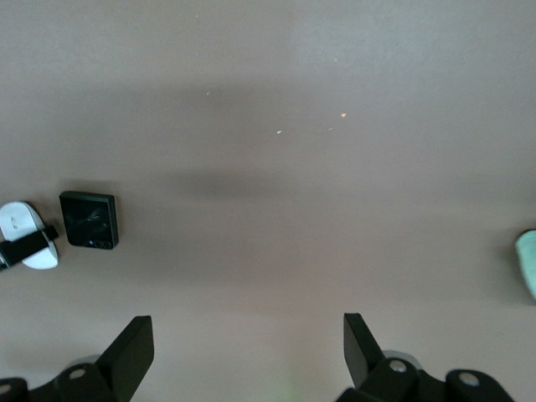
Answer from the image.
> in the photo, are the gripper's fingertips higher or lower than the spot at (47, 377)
Higher
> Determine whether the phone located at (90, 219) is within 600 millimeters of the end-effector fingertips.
Yep
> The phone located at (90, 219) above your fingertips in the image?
Yep
